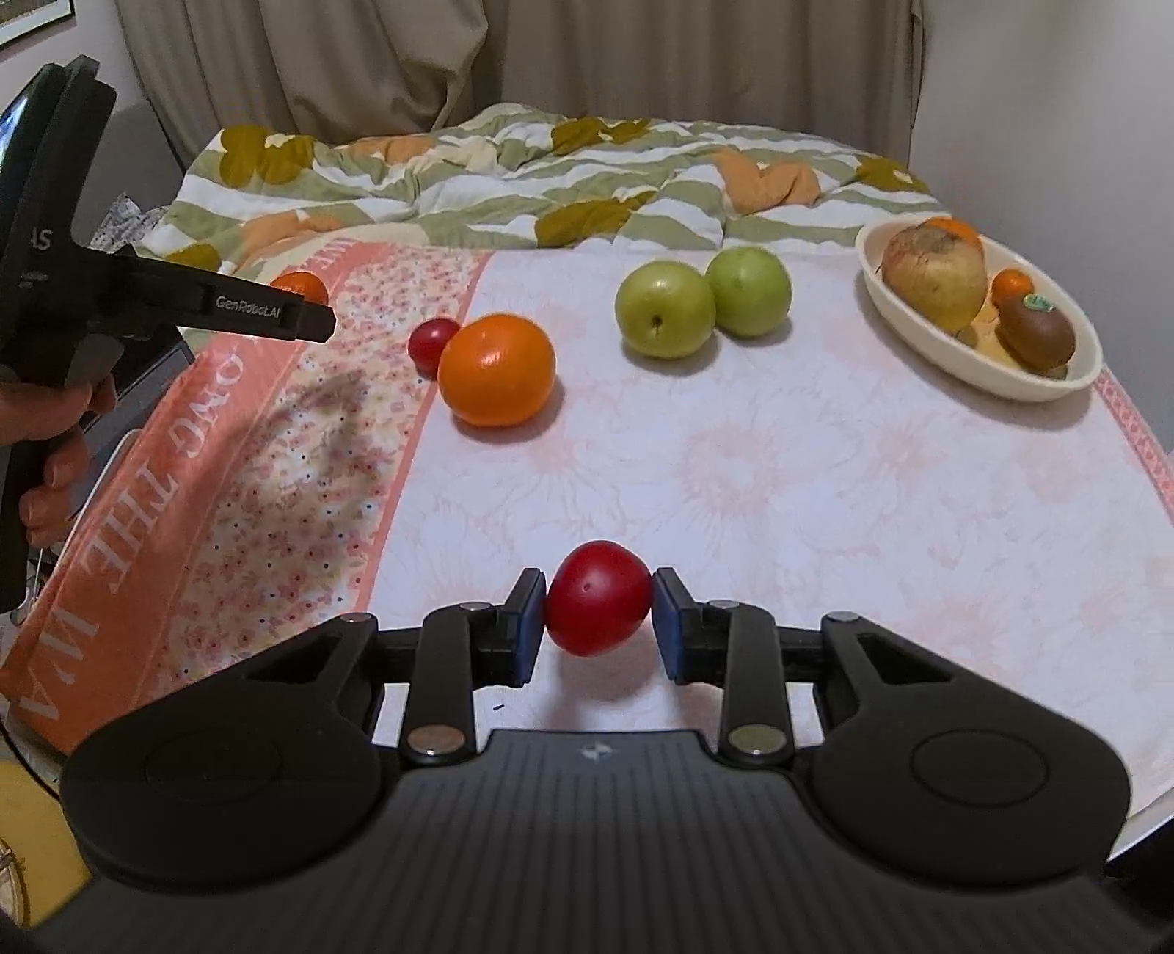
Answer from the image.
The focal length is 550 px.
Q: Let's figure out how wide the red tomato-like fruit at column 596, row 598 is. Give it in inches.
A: Around 1.0 in.
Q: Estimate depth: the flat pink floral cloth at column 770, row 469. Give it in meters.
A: Around 0.248 m.
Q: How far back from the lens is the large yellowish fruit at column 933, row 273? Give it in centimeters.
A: Around 26.3 cm.
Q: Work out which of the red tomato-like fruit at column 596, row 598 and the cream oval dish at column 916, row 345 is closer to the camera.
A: The red tomato-like fruit.
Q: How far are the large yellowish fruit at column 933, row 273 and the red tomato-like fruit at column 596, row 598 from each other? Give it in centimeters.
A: Around 27.3 cm.
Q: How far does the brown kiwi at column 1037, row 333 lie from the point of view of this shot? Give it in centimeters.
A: Around 26.2 cm.
